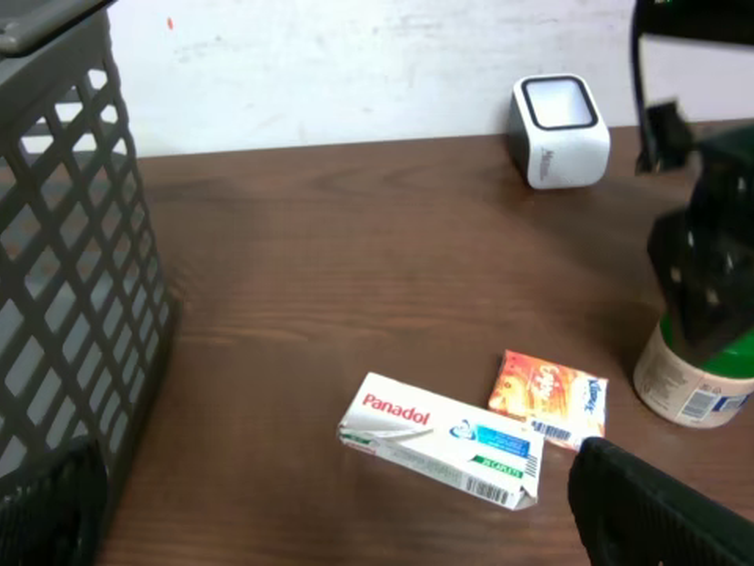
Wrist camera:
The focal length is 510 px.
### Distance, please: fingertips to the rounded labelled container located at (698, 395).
33.5 cm

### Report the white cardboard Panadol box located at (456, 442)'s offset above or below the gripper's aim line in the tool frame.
16.6 cm down

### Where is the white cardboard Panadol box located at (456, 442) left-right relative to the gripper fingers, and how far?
7.8 cm to the right

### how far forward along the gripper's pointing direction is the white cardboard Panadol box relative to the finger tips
18.1 cm

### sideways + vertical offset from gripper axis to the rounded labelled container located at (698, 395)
23.5 cm to the right, 13.8 cm down

